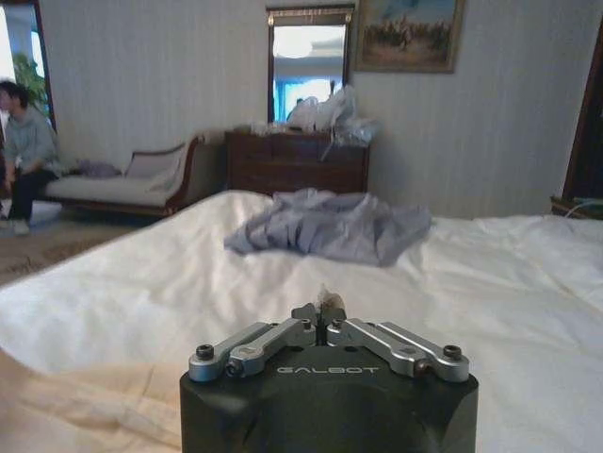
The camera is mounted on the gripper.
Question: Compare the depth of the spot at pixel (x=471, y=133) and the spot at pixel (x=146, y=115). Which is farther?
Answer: The spot at pixel (x=146, y=115)

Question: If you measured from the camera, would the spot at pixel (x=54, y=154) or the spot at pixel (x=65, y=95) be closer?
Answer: The spot at pixel (x=54, y=154)

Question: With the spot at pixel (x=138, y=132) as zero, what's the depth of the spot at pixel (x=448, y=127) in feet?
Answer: -2.0 feet

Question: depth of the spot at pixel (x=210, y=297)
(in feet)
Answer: 2.1 feet

